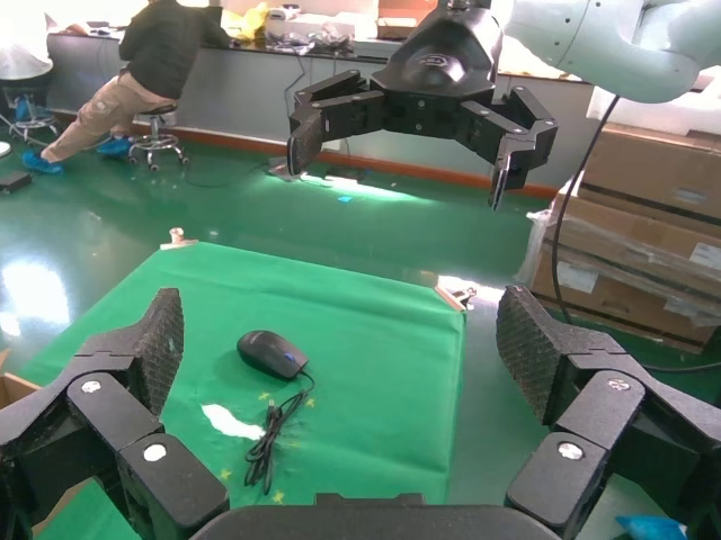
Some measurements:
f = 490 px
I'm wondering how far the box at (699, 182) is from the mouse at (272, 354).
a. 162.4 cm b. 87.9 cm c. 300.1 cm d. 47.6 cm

a.

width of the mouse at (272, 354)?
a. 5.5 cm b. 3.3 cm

a.

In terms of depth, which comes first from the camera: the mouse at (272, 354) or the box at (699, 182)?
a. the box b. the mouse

b.

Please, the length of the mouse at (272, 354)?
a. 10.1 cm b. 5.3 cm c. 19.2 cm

a.

